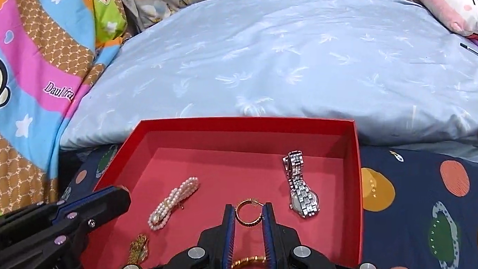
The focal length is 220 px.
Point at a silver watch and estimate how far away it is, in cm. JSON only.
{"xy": [304, 201], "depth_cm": 17.4}
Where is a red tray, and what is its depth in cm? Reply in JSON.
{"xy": [234, 156], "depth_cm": 23.2}
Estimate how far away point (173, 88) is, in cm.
30.0
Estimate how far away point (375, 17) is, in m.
0.413
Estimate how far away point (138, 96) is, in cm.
31.4
